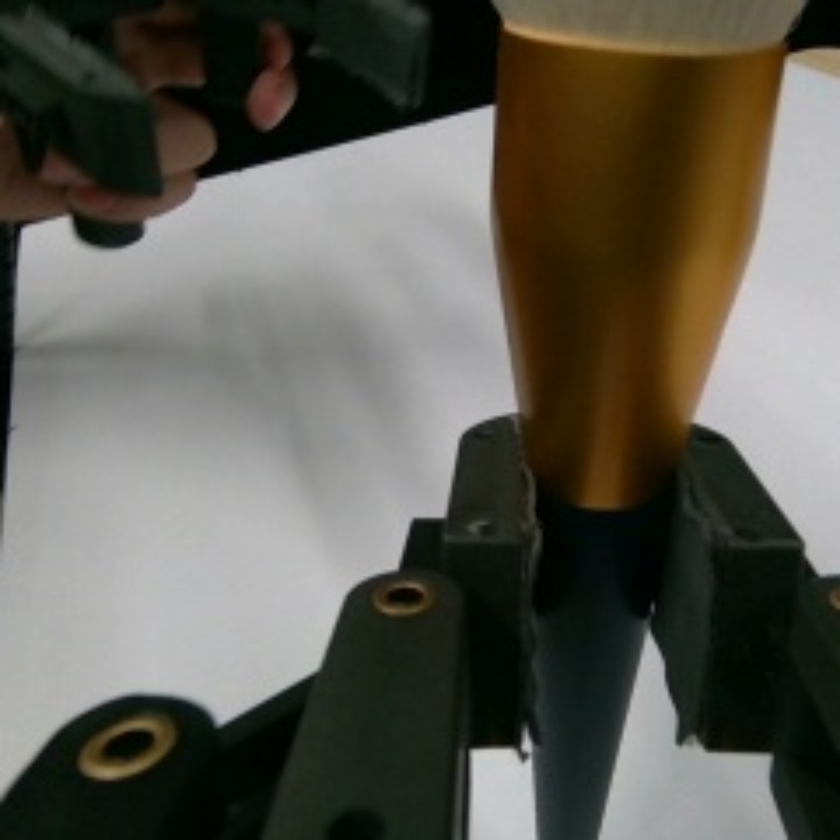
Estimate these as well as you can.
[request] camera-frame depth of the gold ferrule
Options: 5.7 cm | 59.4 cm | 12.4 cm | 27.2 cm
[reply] 5.7 cm
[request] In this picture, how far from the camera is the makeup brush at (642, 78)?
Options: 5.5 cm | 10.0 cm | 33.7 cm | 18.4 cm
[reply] 5.5 cm
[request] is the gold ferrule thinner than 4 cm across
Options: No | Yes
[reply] Yes
